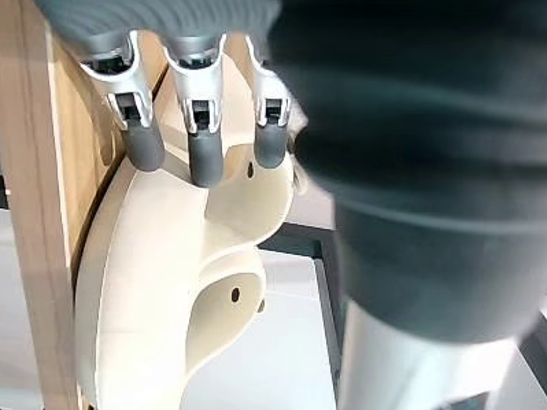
<question>Determine the additional camera distance of the surface at (x=26, y=255) over the surface at (x=390, y=8). Measure in centimetres.</question>
<answer>Estimated 5.6 centimetres.</answer>
<question>Checking: how far is the surface at (x=380, y=368) from my camera right now? Measure in centimetres.</question>
<answer>About 6.0 centimetres from the camera.</answer>
<question>Can you tell how far the surface at (x=354, y=81) is from the camera? Measure in centimetres.</question>
<answer>Approximately 5.1 centimetres.</answer>
<question>How far is the surface at (x=163, y=224) from where the picture was taken? Measure in centimetres.</question>
<answer>Roughly 13.1 centimetres.</answer>
<question>What distance is the surface at (x=350, y=111) from the camera at? Measure in centimetres.</question>
<answer>That's 5.3 centimetres.</answer>
<question>what's the real distance the surface at (x=354, y=81) to the surface at (x=380, y=368)
Measure in centimetres.</question>
<answer>I'd say 4.0 centimetres.</answer>
